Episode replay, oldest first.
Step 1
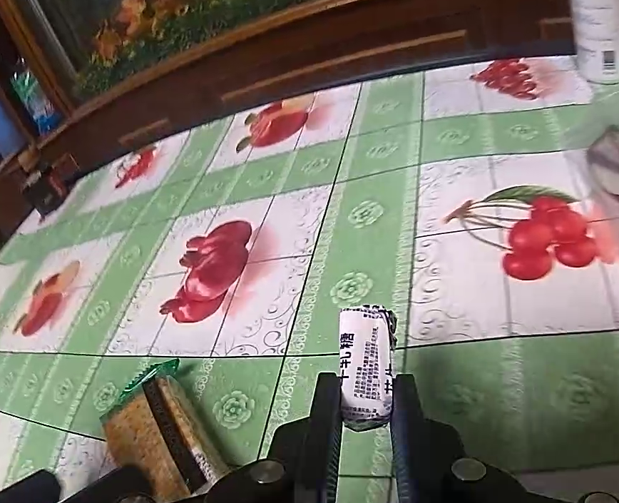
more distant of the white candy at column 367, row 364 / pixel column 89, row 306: Pixel column 89, row 306.
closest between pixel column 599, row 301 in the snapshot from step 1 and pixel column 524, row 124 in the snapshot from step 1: Pixel column 599, row 301 in the snapshot from step 1.
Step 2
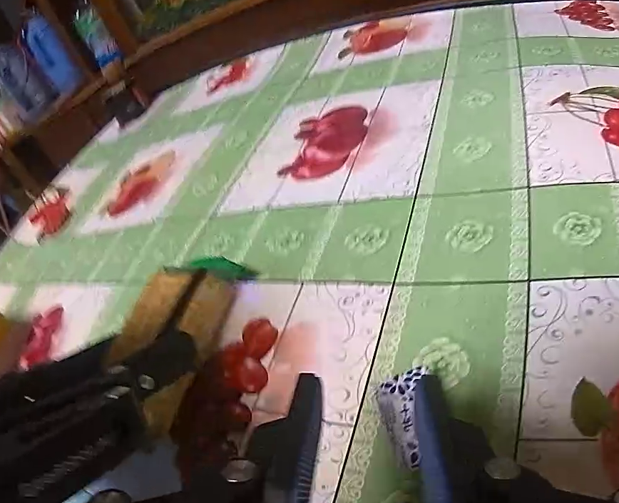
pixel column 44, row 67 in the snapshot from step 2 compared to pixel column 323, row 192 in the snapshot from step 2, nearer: Pixel column 323, row 192 in the snapshot from step 2.
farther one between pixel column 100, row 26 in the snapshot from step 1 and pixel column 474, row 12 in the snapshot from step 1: Pixel column 100, row 26 in the snapshot from step 1.
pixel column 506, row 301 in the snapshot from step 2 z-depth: 6 inches.
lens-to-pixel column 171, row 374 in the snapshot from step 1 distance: 9 inches.
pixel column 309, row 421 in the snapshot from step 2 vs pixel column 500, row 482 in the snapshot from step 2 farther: Pixel column 309, row 421 in the snapshot from step 2.
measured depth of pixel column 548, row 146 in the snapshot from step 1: 10 inches.
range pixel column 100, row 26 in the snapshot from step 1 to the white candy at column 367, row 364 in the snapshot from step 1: 56 inches.
